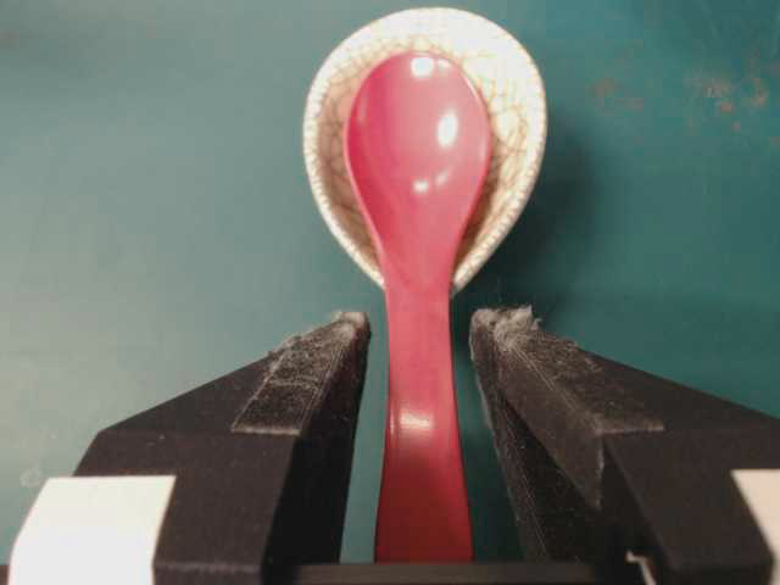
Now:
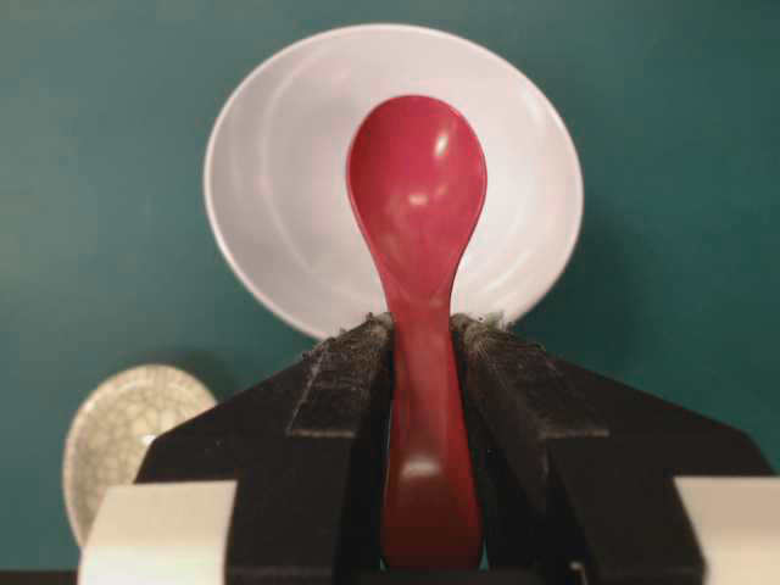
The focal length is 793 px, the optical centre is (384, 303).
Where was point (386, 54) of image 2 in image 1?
out of view
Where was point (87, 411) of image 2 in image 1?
[332, 63]
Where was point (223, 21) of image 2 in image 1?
out of view
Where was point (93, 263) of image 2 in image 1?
out of view
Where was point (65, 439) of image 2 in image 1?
[295, 148]
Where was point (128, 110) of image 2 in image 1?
out of view
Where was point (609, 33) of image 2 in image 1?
out of view
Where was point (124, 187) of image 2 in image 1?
out of view
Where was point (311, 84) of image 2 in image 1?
out of view
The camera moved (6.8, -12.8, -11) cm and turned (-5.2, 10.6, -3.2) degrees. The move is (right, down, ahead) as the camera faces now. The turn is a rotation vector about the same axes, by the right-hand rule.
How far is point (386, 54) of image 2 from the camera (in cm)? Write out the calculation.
Same point in image 1: out of view, so can't triangulate
Depth by eye ≈ 35.6 cm
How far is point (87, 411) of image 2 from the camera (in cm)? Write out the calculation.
Same point in image 1: (332, 63)
Lens distortion: small
With the camera's turn undone = (332, 63) rotated by (5.2, -10.6, 3.2) degrees = (193, -33)
Parallax in y = -33 - 411 = -444 px
Pixels from centre = -33 - 303 = -336 px
Depth = (focal length · move down - pixels from centre · move ahead) / parallax = (793 · (-12.8) - (-336) · (-11)) / (-444) = (-10150.4 - 3696) / (-444) = -13846.4 / (-444) = 31.2 cm
